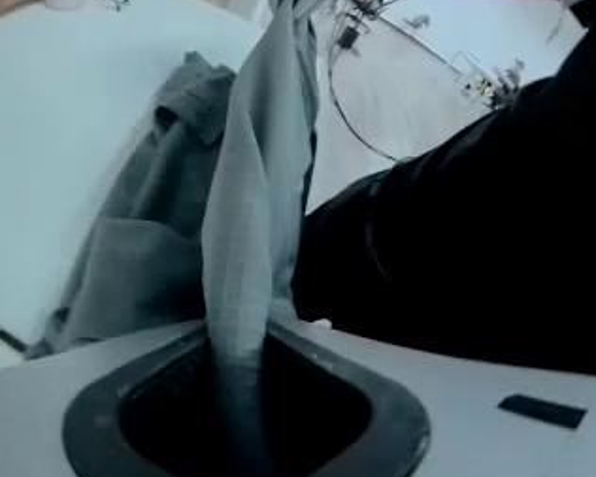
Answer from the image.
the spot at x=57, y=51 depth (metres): 0.3
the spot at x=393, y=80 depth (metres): 3.5
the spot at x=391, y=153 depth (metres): 2.5
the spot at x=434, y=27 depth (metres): 4.2
